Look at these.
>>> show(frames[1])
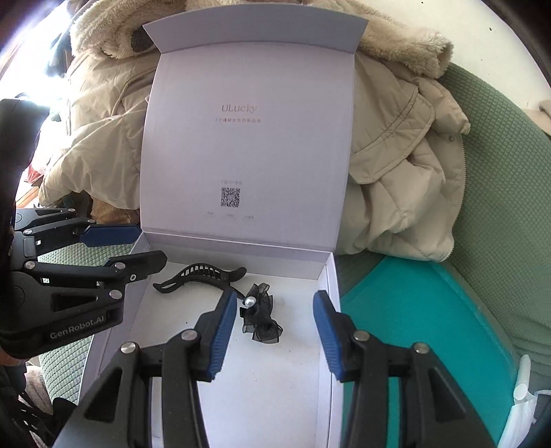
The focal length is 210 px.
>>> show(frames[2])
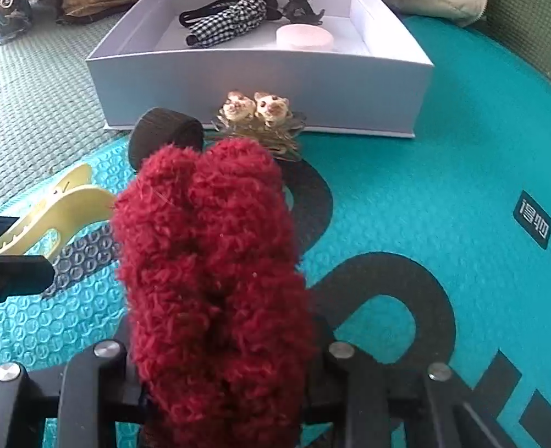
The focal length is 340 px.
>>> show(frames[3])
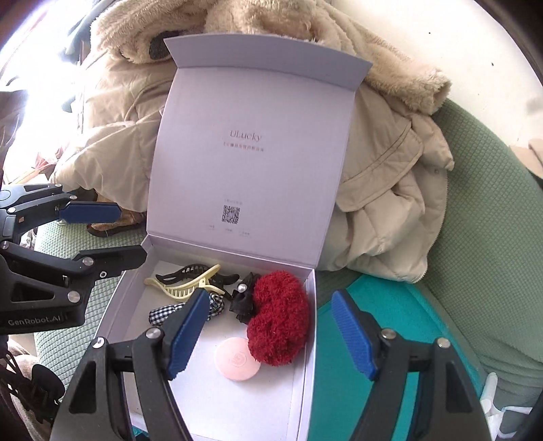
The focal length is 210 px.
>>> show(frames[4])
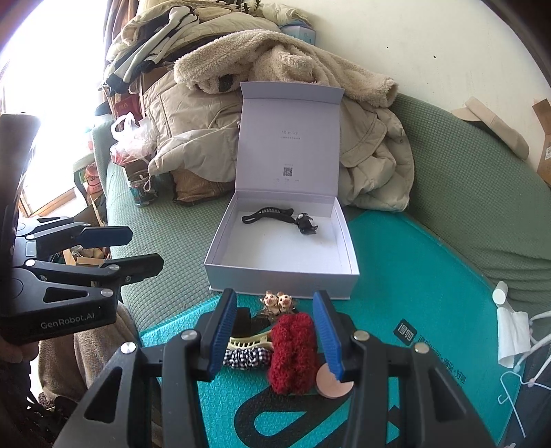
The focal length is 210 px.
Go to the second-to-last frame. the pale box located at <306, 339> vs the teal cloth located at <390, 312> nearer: the pale box
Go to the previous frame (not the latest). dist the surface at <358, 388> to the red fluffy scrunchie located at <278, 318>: 15.6 cm
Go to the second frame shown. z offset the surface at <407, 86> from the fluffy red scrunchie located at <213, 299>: 12.0 cm
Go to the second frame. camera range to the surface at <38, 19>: 36.2 cm
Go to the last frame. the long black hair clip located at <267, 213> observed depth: 45.7 cm
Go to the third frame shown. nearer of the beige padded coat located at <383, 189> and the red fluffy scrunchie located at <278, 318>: the red fluffy scrunchie
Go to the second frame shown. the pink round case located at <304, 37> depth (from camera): 25.9 cm
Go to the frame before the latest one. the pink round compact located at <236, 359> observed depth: 19.0 cm
